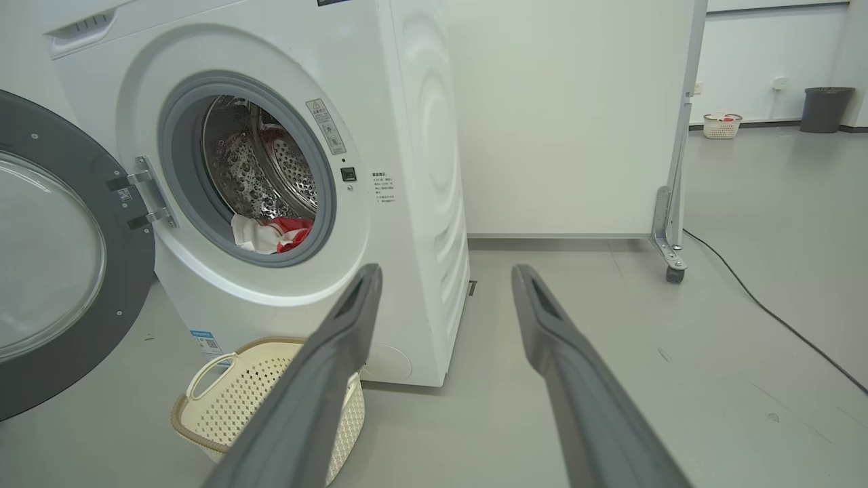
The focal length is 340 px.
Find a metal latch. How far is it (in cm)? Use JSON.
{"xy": [140, 180], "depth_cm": 57.6}
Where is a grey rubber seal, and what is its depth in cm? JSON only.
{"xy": [203, 87], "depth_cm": 49.0}
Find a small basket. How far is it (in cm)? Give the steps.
Pixel: (719, 127)
Endpoints: (703, 125), (739, 125)
Size in the image = 739 - 703 = 36 px
True size ~ 25.6 cm
Depth = focal length * true size / size in the image = 340 * 25.6 / 36 = 241.8 cm
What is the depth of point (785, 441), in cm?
53.1
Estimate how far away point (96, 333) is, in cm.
51.8
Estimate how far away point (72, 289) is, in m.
0.490
